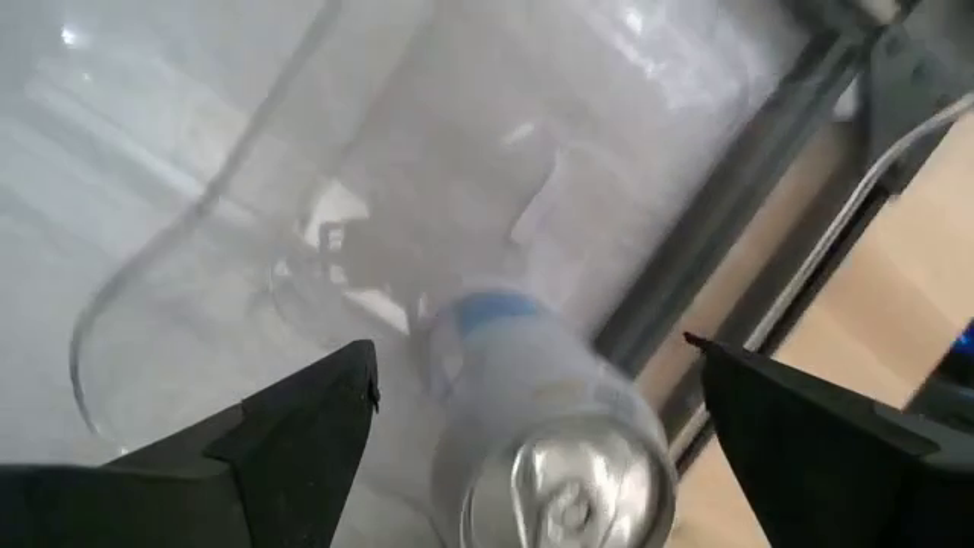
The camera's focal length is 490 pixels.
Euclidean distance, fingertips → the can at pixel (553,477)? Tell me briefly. Straight-line range from the fingertips to the can at pixel (553,477): 1.3 in.
